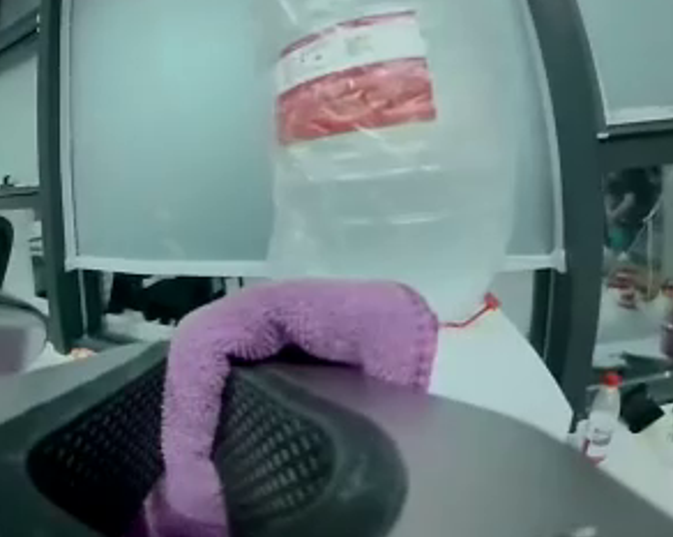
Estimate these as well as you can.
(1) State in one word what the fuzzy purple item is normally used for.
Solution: Cleaning
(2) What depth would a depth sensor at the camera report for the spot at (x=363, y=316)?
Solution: Approximately 9.2 centimetres.
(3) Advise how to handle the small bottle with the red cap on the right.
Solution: Grip it gently around the body and keep it upright so it doesn't tip over.
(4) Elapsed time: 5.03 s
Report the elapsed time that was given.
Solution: The elapsed time given is 5.03 s.
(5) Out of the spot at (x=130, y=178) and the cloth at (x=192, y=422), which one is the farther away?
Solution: I'd go with the spot at (x=130, y=178).
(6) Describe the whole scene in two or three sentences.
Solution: A fuzzy purple cloth is draped over a dark surface with a mesh-textured recess in the foreground. Behind it stands a large clear plastic bag with a red and white label, in front of a pale panel with a dark frame. A small bottle with a red cap and other clutter can be seen off to the right.
